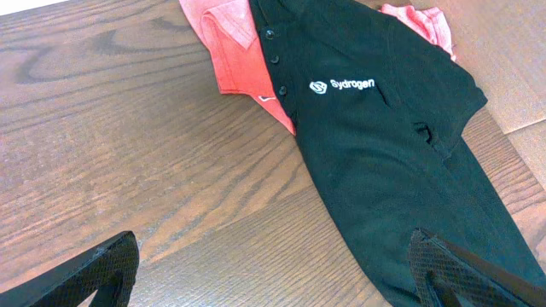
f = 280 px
What depth does the camera see point [340, 227] at?
(A) 146 mm
(B) 317 mm
=> B
For this image, determine the depth of point [291, 264].
(A) 302 mm
(B) 141 mm
(C) 66 mm
=> A
Am I right that point [241, 249] is closer to the camera than point [127, 15], or not?
(A) Yes
(B) No
=> A
When you look at this picture and think about how far things are from the camera, which would you say is nearer, point [140, 287] or point [15, 34]?
(A) point [140, 287]
(B) point [15, 34]
=> A
Estimate the distance that separates point [384, 191] and point [340, 227].
(A) 111 mm
(B) 67 mm
(C) 303 mm
(D) 184 mm
=> B
Camera-to-point [384, 191] range?
(A) 41 mm
(B) 326 mm
(C) 82 mm
(D) 164 mm
=> B
Q: distance between point [291, 264] and point [15, 34]?
(A) 612 mm
(B) 424 mm
(C) 1279 mm
(D) 885 mm
=> B
Kindly provide the distance between point [127, 15] and point [140, 287].
(A) 333 mm
(B) 228 mm
=> A
